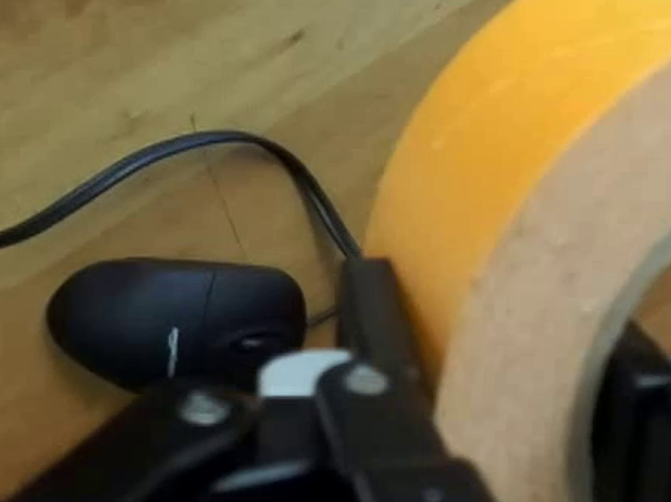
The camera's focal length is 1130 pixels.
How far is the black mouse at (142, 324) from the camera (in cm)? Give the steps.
Physical size ≈ 10.7 cm
Endpoints: (48, 324), (306, 324)
Apparent size = 306 − 48 = 258 px
Depth = focal length × physical size / apparent size = 1130 × 10.7 / 258 = 46.9 cm
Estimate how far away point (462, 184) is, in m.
0.145
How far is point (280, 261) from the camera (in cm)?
47.8
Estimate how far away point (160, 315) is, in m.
0.450
